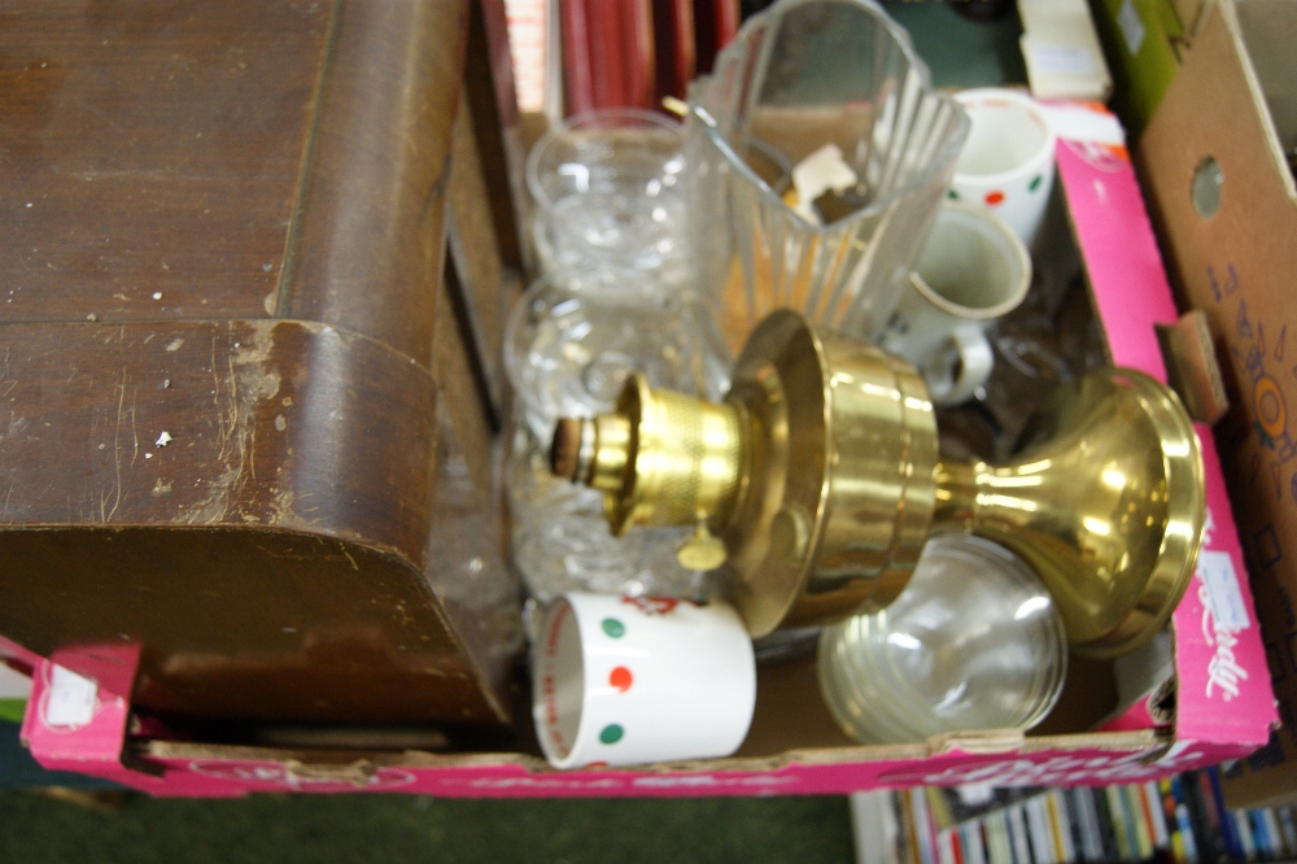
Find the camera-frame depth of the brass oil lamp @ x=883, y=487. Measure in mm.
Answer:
The depth is 492 mm.
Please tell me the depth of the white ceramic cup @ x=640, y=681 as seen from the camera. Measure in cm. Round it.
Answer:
Approximately 53 cm.
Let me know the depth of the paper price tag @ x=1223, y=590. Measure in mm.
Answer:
It's about 536 mm away.
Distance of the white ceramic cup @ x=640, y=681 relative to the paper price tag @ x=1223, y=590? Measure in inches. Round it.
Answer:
I'd say 10 in.
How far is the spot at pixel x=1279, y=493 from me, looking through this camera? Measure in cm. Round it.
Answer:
Close to 54 cm.
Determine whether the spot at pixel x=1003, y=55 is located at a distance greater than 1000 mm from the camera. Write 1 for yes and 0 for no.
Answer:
0
